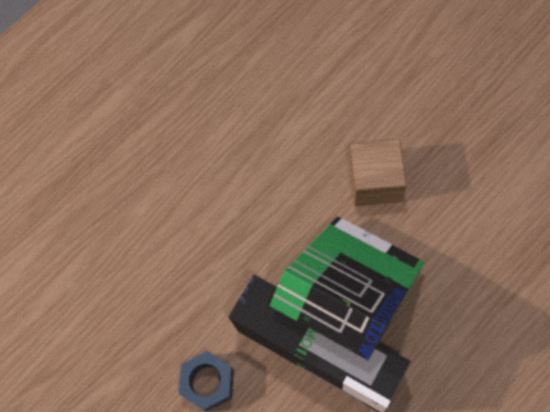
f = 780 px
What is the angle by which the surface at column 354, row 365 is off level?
0 deg.
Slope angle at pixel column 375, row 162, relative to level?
0 deg.
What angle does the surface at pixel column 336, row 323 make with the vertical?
46 deg.
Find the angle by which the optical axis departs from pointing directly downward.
20 deg.
